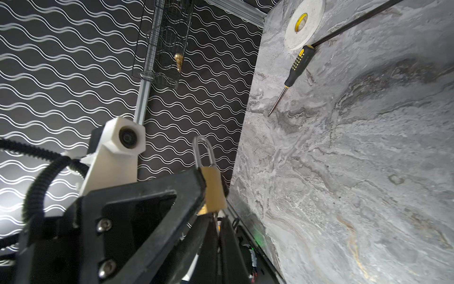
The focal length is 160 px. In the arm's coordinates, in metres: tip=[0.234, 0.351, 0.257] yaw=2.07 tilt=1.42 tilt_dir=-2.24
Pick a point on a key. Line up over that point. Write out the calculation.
Key: pixel (215, 216)
Where the gripper would land: (217, 228)
Offset right in the image ~ 0.005 m
Offset up in the image ~ 0.005 m
Image right, in the arm's axes = (cos(yaw), sin(yaw)) = (cos(2.07), sin(2.07)) = (-0.479, 0.878)
Image up, in the arm's axes = (-sin(yaw), cos(yaw)) = (-0.878, -0.479)
Move = offset right * image right + offset up * image up = 0.005 * (-0.479, 0.878) + 0.005 * (-0.878, -0.479) = (-0.007, 0.002) m
Target = tip + move = (0.234, 0.351) + (-0.007, 0.002) = (0.227, 0.353) m
Length of the move = sqrt((-0.007)**2 + 0.002**2) = 0.007 m
Lined up already (within 0.02 m)? 0.007 < 0.02, so yes
